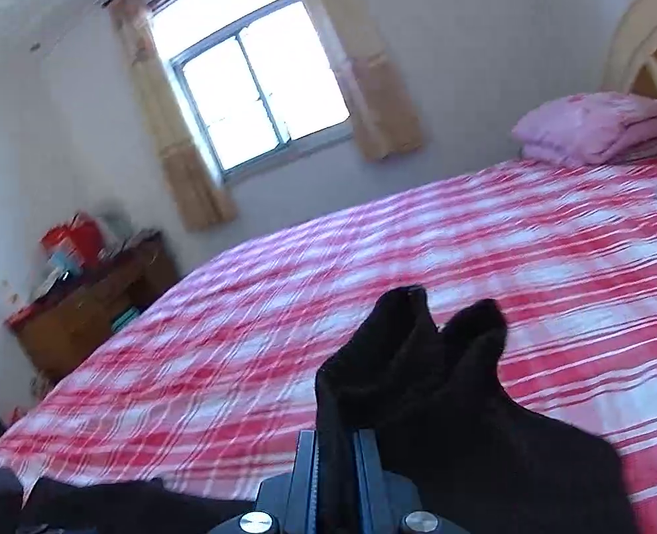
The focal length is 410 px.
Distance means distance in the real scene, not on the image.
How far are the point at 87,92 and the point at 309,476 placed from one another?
3.508 m

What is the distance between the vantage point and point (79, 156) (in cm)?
282.1

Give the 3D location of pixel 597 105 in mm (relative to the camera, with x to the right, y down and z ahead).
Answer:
(799, -527, 970)

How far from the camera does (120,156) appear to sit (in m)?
2.750

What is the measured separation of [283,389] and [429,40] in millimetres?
2247

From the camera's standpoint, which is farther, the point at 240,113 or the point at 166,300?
the point at 240,113

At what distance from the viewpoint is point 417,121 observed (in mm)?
2200

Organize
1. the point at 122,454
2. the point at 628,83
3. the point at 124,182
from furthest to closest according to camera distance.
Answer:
the point at 124,182 > the point at 628,83 > the point at 122,454

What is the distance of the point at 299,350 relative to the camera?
1.963ft

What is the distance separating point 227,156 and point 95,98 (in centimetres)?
127.9

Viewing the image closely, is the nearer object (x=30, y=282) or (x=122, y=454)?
(x=122, y=454)

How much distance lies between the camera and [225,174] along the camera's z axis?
2658 millimetres

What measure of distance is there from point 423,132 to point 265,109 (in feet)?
3.319

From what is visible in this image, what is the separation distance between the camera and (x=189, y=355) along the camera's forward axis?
0.754 m

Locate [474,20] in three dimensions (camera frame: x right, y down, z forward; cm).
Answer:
(82.3, -147.6, 195.2)

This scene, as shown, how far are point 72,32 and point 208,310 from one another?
315.8cm

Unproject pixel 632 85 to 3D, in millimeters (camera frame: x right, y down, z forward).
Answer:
(1098, -732, 1082)

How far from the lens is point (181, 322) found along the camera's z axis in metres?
0.978

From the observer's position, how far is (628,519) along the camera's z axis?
0.446ft

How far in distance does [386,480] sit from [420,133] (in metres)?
2.340

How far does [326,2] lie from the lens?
200.7 cm

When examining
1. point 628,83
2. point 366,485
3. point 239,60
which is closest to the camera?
point 366,485

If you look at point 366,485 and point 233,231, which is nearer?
point 366,485
